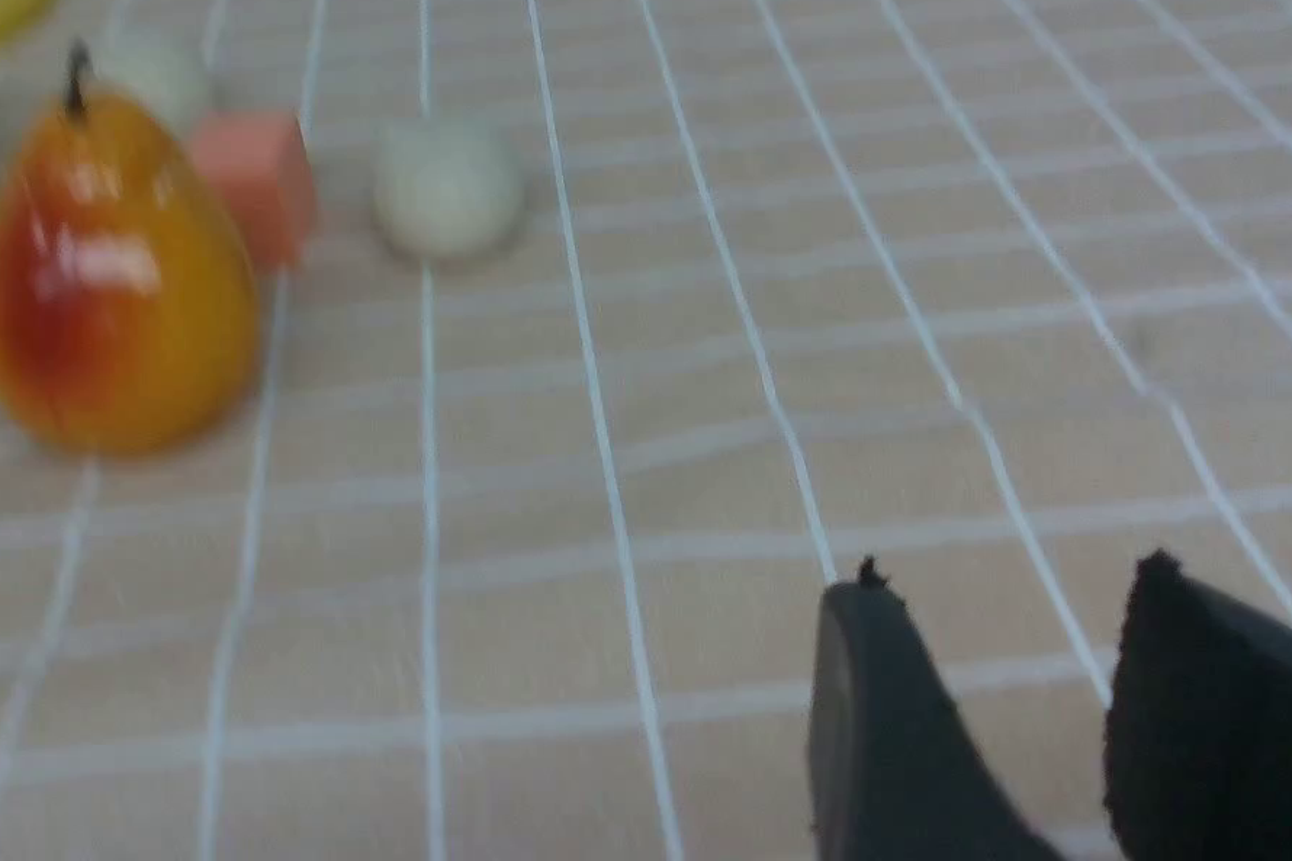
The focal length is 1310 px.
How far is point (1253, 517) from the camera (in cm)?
31.6
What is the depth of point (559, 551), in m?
0.332
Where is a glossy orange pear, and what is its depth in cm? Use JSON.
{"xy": [111, 285], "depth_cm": 34.2}
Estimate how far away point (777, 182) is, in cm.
45.4
